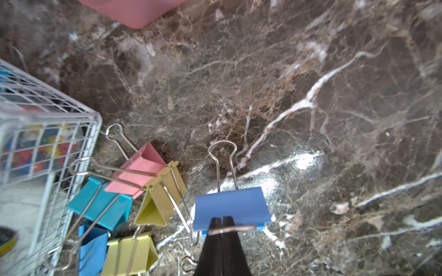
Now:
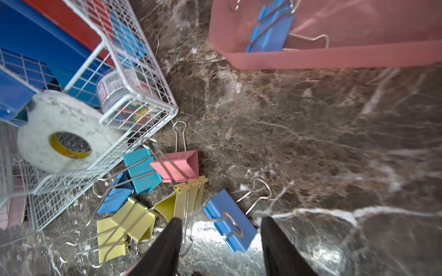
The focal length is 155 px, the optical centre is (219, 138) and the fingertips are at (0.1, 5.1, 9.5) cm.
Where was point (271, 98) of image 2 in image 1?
[189, 40]
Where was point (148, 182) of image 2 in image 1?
[117, 211]
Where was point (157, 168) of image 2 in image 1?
[116, 189]
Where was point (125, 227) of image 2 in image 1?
[123, 271]
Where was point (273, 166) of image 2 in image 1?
[228, 104]
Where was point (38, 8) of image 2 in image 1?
out of view
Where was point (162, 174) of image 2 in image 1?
[128, 192]
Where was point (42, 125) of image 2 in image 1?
out of view
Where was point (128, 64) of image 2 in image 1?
out of view
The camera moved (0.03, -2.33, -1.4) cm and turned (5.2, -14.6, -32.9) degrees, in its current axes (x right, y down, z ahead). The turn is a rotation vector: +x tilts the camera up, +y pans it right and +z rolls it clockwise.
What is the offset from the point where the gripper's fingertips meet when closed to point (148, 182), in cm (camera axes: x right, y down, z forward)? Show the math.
Same point in image 1: (117, 211)
Lens distortion: small
Corrected for the turn = (117, 211) rotated by (-5.2, 14.6, 32.9) degrees = (140, 166)
Shift in y = 166 - 182 = -16 px
Pixels from centre = 166 - 138 = 28 px
Depth = (focal length · move down - pixels from centre · move ahead) / shift = (155 · (-2.33) - 28 · (-1.4)) / (-16) = (-361.15 - (-39.2)) / (-16) = -321.95 / (-16) = 20.1 cm
Right of the camera ≈ -9.2 cm
Down from the camera ≈ 5.3 cm
Offset = (right, down, depth) - fingertips = (-9.2, 5.3, 20.1) - (0.1, 5.1, 9.5) = (-9.3, 0.2, 10.6) cm
If I closed now, would that point be between the fingertips? no
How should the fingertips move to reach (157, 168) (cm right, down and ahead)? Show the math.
Same point in image 1: (116, 189)
Lens distortion: small
Corrected for the turn = (116, 189) rotated by (-5.2, 14.6, 32.9) degrees = (150, 149)
Shift in y = 149 - 168 = -19 px
Pixels from centre = 149 - 138 = 11 px
Depth = (focal length · move down - pixels from centre · move ahead) / shift = (155 · (-2.33) - 11 · (-1.4)) / (-19) = (-361.15 - (-15.4)) / (-19) = -345.75 / (-19) = 18.2 cm
Right of the camera ≈ -7.3 cm
Down from the camera ≈ 3.3 cm
Offset = (right, down, depth) - fingertips = (-7.3, 3.3, 18.2) - (0.1, 5.1, 9.5) = (-7.4, -1.8, 8.7) cm
If I closed now, would that point be between the fingertips? no
